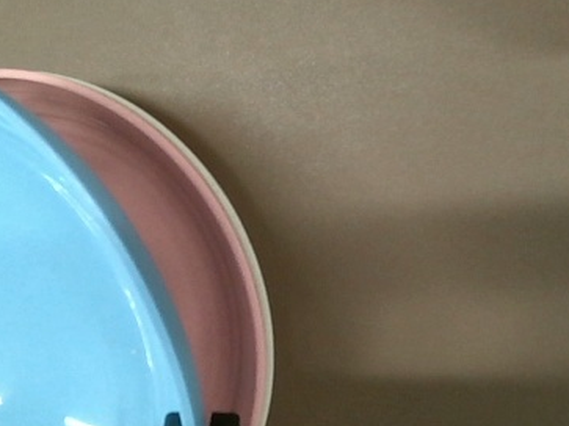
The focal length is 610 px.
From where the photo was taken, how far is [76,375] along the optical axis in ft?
0.512

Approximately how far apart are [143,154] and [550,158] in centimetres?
13.5

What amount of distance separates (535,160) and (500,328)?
58 millimetres

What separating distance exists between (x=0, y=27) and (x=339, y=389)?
198mm

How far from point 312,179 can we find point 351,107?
0.095 feet

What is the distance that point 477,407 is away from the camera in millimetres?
216

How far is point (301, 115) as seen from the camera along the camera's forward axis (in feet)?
0.724

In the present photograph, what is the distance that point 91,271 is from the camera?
14.5cm

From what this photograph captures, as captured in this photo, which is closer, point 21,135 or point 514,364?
point 21,135

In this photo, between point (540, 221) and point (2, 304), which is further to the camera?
point (540, 221)

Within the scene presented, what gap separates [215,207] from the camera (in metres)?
0.199

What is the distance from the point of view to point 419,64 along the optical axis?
0.689ft

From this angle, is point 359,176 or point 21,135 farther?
point 359,176

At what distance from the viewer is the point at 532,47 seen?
0.201 metres

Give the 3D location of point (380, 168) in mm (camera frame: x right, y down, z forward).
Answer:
(33, -16, 216)

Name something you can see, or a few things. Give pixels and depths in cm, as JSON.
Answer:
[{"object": "beige plate", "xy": [254, 276], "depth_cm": 20.4}, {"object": "pink plate", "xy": [209, 260], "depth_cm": 20.6}]

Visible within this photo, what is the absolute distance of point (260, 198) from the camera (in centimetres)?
22.6

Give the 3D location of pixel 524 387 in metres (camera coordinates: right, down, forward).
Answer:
(0.083, 0.061, 0.212)
